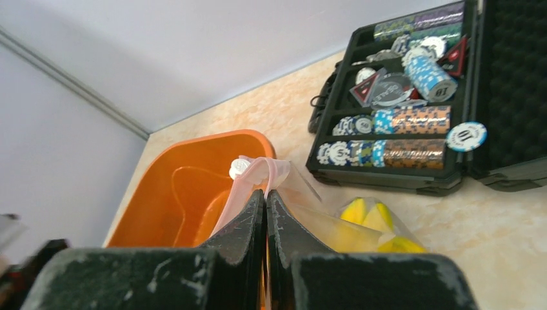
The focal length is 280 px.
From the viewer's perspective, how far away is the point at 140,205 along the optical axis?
1.676 ft

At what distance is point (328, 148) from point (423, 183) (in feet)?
0.47

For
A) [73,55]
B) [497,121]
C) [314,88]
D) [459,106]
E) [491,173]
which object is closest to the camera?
[491,173]

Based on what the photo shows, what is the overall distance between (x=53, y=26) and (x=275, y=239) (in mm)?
898

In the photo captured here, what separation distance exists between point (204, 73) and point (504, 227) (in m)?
0.71

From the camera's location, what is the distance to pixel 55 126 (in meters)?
0.78

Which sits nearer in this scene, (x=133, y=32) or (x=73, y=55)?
(x=133, y=32)

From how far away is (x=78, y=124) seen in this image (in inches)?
32.78

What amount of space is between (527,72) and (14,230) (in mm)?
545

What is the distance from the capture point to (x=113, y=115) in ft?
3.02

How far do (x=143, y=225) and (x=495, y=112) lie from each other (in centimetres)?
56.9

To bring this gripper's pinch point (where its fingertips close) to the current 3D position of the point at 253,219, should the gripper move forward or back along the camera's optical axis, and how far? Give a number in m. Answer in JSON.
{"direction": "back", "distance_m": 0.048}

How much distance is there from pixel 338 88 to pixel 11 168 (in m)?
0.80

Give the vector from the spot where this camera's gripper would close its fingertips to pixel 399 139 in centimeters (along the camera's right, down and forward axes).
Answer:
(16.9, -4.3, 21.4)

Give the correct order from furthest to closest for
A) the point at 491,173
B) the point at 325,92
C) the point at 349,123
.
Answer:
the point at 325,92 > the point at 349,123 > the point at 491,173

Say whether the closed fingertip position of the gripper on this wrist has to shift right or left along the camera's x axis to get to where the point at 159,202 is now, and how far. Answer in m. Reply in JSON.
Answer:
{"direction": "left", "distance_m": 0.216}

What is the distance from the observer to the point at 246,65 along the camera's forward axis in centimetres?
73.5

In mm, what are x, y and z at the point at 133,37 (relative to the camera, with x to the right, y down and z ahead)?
(-352, -302, 696)

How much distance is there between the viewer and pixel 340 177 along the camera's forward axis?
417 mm

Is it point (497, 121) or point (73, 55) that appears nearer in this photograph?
point (497, 121)

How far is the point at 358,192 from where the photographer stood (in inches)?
16.69

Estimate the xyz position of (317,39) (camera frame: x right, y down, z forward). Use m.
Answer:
(0.102, -0.276, 0.651)

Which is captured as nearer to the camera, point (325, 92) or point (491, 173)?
point (491, 173)

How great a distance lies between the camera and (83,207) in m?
0.79

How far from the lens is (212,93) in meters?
0.83

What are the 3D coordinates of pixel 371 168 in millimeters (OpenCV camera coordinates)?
(132, 15, 377)

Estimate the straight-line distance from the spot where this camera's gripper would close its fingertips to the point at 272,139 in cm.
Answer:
45.8
